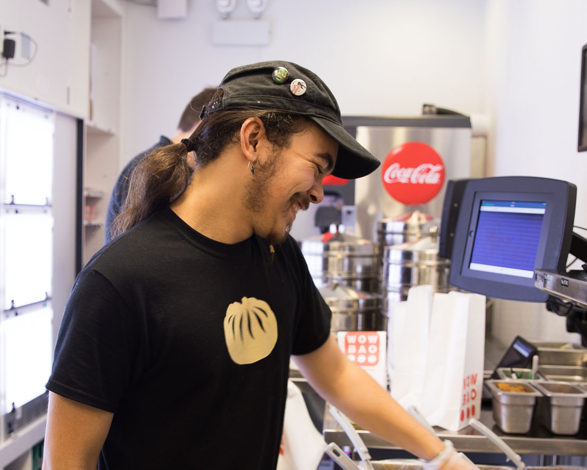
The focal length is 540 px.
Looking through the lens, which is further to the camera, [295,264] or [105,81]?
[105,81]

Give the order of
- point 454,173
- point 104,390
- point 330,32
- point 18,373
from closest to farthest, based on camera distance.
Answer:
point 104,390, point 18,373, point 454,173, point 330,32

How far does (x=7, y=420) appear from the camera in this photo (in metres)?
2.89

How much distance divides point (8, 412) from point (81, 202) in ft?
4.97

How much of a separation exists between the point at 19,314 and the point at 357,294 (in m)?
1.88

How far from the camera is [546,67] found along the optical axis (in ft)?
8.28

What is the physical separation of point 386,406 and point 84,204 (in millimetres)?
3171

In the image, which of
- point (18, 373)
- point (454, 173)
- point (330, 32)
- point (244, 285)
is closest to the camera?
point (244, 285)

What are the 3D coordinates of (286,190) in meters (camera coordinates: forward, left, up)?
(1.02, 0.01, 0.08)

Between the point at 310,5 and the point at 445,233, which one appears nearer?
the point at 445,233

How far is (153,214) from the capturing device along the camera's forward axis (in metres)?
1.02

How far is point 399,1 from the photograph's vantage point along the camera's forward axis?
466 cm

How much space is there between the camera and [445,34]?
15.1 feet

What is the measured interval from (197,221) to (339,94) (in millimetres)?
3929

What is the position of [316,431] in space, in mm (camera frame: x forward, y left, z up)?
(1612, -67, -585)

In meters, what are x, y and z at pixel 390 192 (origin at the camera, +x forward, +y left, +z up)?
(3.43, -0.62, 0.27)

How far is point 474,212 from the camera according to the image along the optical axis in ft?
5.13

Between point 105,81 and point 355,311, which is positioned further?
point 105,81

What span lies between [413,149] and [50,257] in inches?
94.8

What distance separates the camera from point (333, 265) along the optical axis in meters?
2.90

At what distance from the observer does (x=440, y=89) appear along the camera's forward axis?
15.2 feet

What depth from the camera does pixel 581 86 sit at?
1865 millimetres

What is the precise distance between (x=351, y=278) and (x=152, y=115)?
2795mm
